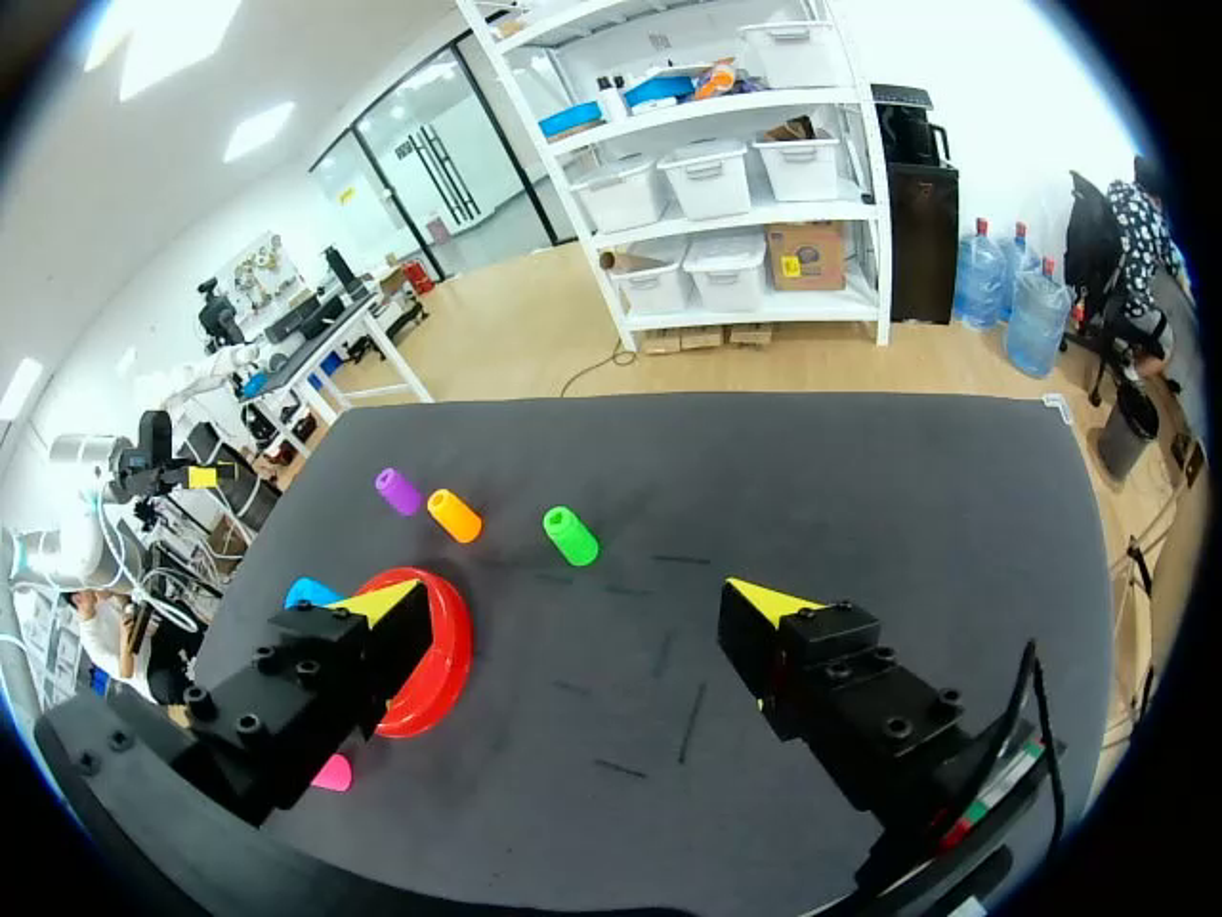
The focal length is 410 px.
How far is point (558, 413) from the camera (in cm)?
46.6
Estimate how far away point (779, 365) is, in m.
1.349
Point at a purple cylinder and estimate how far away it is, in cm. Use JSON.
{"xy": [392, 486], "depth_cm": 42.0}
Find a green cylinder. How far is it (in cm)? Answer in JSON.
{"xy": [566, 530], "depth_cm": 29.3}
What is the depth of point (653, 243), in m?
1.553
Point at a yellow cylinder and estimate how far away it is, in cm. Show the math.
Location: (455, 516)
Edges: (432, 493), (476, 536)
Size in the image = √((476 − 432)² + (536 − 493)²) = 62 px
Real size ≈ 6.0 cm
Distance from the camera = focal length × real size / size in the image = 410 × 6.0 / 62 = 39.7 cm
